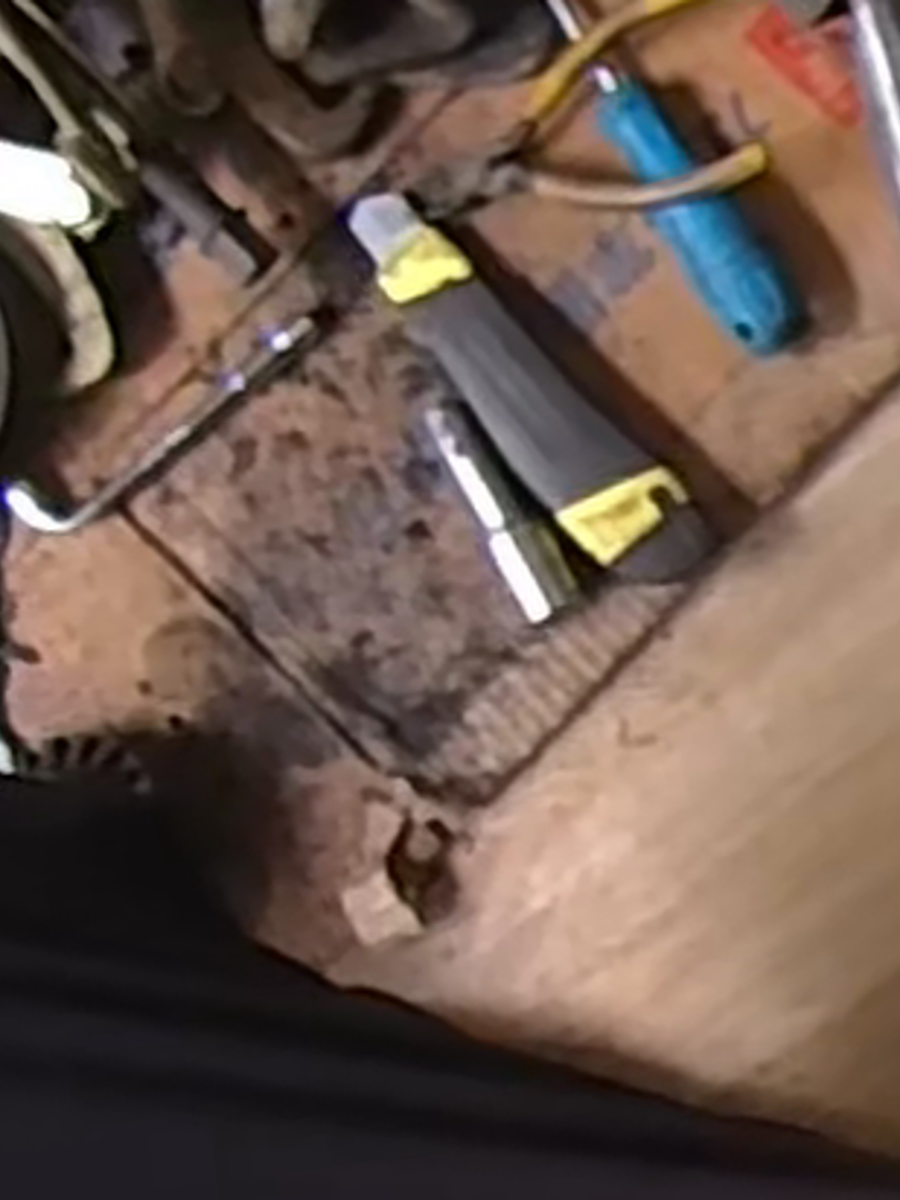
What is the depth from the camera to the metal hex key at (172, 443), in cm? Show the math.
Edge pixels: (8, 515), (324, 333)
Real size parallel to the image plane: about 12.0 cm
Size in pixels = sqrt((324 - 8)^2 + (515 - 333)^2) = 365 px
Focal length: about 2200 px
Distance from the camera = focal length * real size / size in pixels = 2200 * 12.0 / 365 = 72.3 cm
